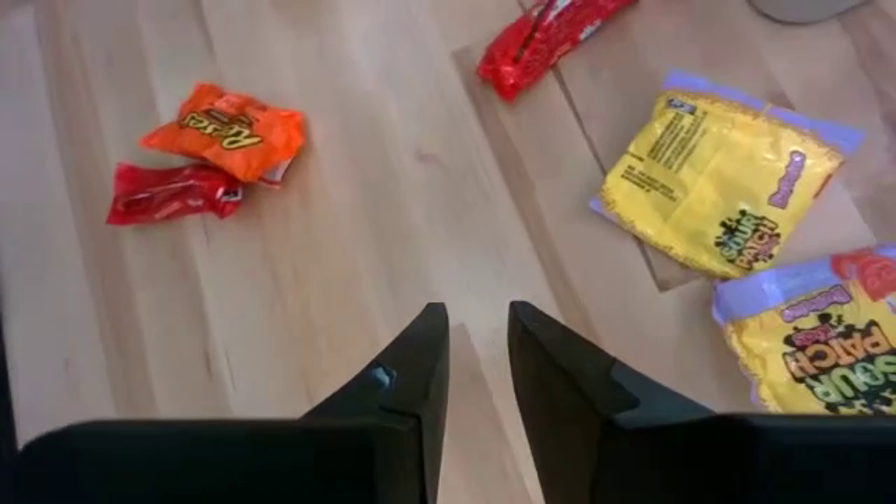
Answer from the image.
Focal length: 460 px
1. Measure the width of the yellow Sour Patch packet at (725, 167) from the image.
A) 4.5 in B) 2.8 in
B) 2.8 in
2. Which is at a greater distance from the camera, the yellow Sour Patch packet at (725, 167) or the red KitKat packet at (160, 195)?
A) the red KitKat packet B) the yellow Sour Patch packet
A) the red KitKat packet
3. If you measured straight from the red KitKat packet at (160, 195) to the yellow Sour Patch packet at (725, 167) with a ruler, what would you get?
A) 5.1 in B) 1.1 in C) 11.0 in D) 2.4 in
C) 11.0 in
